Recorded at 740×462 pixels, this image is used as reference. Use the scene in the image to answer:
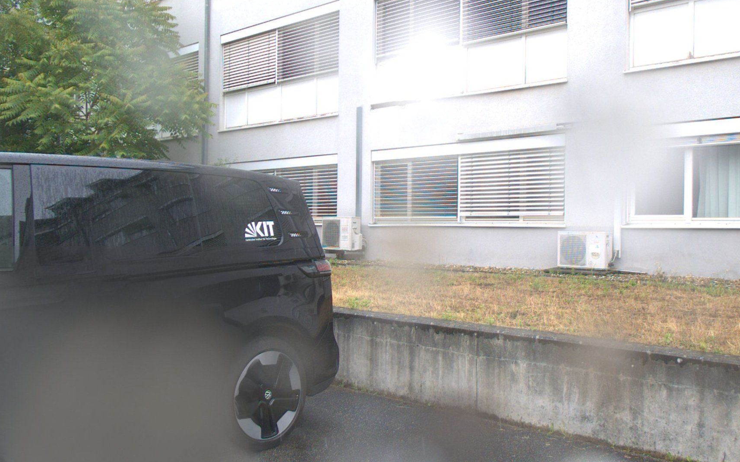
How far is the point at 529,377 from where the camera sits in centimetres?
526

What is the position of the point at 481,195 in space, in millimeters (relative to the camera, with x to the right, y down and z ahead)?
(1994, -613, 12418)

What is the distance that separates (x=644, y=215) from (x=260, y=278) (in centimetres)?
741

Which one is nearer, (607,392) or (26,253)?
(26,253)

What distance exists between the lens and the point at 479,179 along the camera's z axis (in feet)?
40.1

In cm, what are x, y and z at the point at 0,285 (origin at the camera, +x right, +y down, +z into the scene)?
(-181, 26, 348)

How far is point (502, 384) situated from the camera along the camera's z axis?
539 centimetres

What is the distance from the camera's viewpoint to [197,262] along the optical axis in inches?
171

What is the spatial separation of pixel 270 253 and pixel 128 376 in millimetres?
1262

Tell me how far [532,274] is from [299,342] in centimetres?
610

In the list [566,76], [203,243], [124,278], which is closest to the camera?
[124,278]

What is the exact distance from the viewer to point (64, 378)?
12.4ft

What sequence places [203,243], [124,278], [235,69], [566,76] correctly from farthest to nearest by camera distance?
1. [235,69]
2. [566,76]
3. [203,243]
4. [124,278]

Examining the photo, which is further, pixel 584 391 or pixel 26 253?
pixel 584 391

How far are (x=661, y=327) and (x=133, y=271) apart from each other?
3.94m

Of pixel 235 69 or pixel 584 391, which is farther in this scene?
pixel 235 69

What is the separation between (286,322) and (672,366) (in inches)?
102

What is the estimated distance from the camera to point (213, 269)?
448 cm

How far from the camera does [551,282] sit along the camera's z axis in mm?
9372

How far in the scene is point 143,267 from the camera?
4.09 meters

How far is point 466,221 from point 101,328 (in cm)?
924

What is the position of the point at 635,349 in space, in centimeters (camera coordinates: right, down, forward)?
(181, 77, 470)

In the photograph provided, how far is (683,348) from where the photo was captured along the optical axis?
471 centimetres
